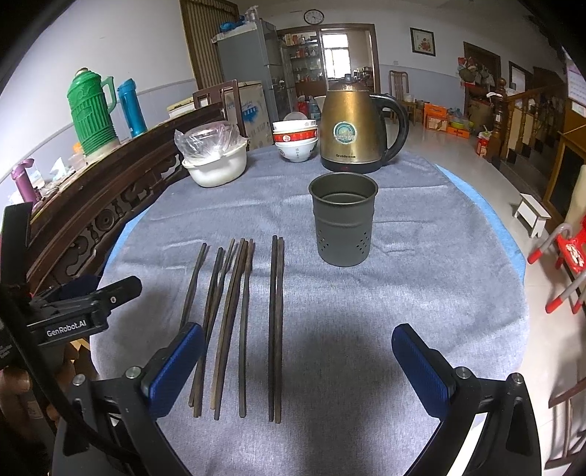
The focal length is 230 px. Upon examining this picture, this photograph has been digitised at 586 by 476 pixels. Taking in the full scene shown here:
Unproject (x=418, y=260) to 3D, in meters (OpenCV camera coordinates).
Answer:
(0.178, 0.029, 0.286)

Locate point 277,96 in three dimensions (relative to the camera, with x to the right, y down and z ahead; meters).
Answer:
(-0.216, -1.919, 2.619)

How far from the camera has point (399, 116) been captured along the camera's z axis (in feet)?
1.403

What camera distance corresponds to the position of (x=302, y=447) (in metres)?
0.138

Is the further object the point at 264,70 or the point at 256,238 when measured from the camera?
the point at 264,70

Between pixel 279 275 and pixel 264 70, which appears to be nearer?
pixel 279 275

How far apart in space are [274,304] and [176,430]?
199mm

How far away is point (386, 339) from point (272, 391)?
0.131 meters

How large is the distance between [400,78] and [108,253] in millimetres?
4818

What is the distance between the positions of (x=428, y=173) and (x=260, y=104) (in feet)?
7.681

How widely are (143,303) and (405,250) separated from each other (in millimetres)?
413

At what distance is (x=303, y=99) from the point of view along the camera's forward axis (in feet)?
12.096

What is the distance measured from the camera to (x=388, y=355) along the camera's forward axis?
197mm

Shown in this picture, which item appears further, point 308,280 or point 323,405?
point 308,280

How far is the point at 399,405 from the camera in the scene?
153mm

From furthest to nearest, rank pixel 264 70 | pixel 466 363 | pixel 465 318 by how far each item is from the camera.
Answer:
pixel 264 70
pixel 465 318
pixel 466 363

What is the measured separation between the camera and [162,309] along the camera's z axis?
282 millimetres

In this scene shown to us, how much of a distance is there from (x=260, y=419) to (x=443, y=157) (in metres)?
2.855

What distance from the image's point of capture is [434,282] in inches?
9.98

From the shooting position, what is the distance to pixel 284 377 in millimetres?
197

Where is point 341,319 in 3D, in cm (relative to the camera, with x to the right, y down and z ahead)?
(5.5, 9.1, 24.0)

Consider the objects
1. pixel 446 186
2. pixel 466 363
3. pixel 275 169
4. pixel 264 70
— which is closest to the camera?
pixel 466 363

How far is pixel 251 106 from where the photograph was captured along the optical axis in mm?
2010
